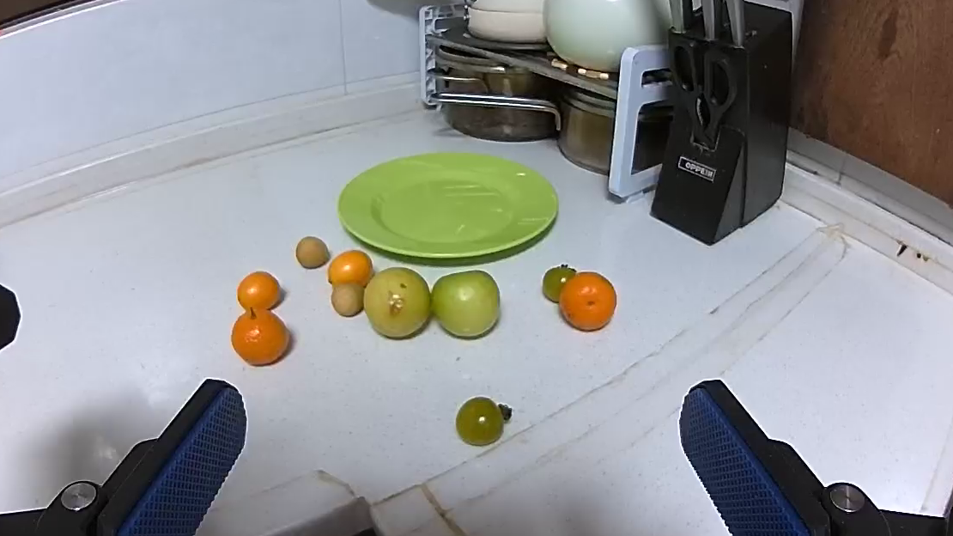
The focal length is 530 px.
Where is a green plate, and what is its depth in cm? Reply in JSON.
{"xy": [429, 205], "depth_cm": 54.9}
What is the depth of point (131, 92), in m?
0.59
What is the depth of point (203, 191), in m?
0.60
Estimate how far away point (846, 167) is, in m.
0.50
